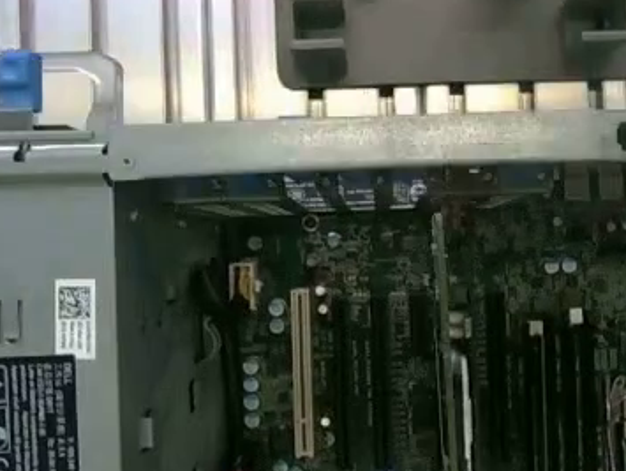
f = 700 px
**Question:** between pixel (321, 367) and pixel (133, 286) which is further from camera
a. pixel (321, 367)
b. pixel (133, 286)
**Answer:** a. pixel (321, 367)

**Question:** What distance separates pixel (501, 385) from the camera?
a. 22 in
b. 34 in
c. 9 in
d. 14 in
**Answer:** d. 14 in

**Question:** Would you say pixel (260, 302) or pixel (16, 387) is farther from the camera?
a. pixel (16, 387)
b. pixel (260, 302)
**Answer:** b. pixel (260, 302)

